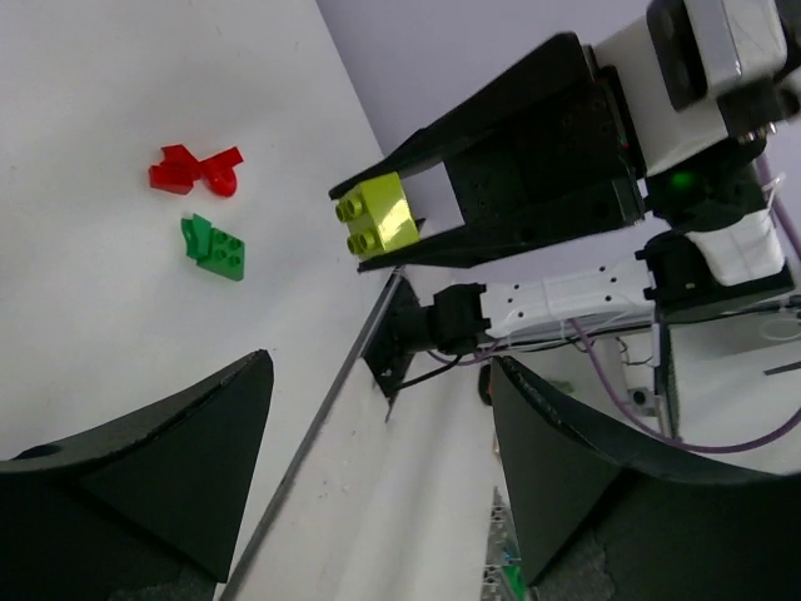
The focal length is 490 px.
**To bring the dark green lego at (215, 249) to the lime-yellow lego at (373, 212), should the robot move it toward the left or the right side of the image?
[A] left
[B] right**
[B] right

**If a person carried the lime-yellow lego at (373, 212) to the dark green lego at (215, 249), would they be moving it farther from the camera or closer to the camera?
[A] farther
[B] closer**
[A] farther

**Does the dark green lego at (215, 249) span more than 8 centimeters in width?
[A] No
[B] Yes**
[A] No

